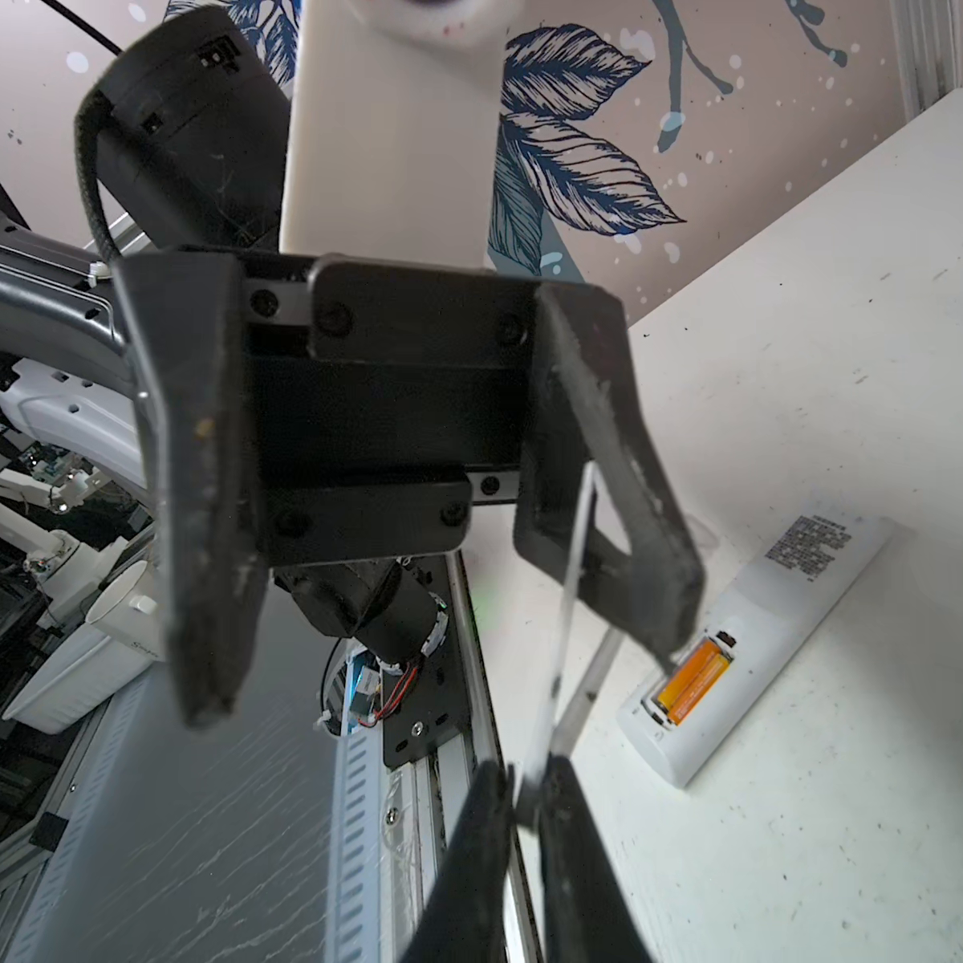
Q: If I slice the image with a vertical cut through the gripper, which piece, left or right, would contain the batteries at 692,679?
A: Right
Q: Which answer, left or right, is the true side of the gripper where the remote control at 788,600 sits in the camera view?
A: Right
